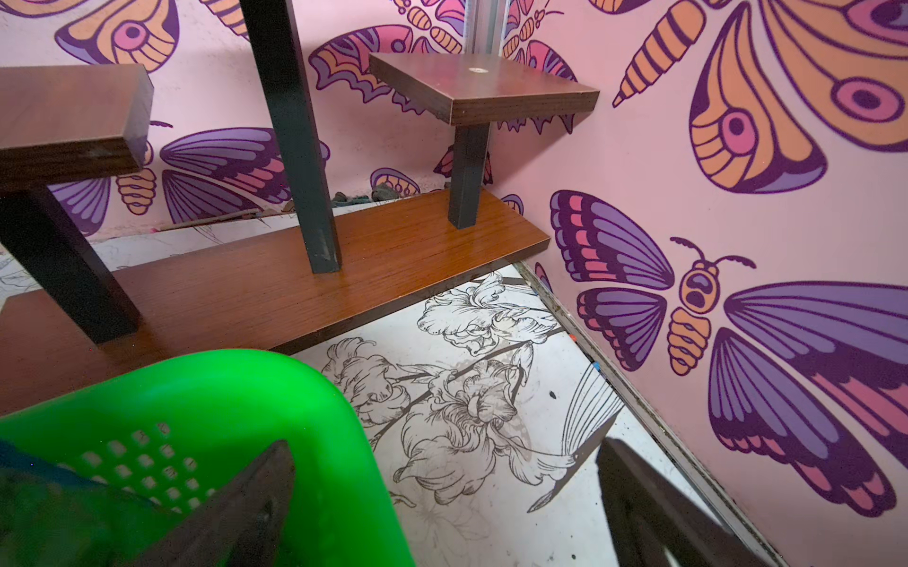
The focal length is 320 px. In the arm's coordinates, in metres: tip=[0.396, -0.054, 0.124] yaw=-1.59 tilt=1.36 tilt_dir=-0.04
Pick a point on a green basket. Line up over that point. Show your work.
Green basket: at (168, 428)
Going straight down, the gripper lands at: (431, 564)
Error right in the image ~ -0.113 m
Error up in the image ~ 0.024 m
Image right, in the arm's axes = (cos(yaw), sin(yaw)) = (cos(-1.59), sin(-1.59)) = (-0.019, -1.000)
Image up, in the arm's axes = (-sin(yaw), cos(yaw)) = (1.000, -0.019)
Move = error right * image right + error up * image up = -0.113 * (-0.019, -1.000) + 0.024 * (1.000, -0.019) = (0.026, 0.113) m
Goal = tip + move = (0.396, -0.054) + (0.026, 0.113) = (0.422, 0.059) m
Distance to move = sqrt(0.026**2 + 0.113**2) = 0.116 m
Already lined up (within 0.02 m)? 0.116 >= 0.02, so no
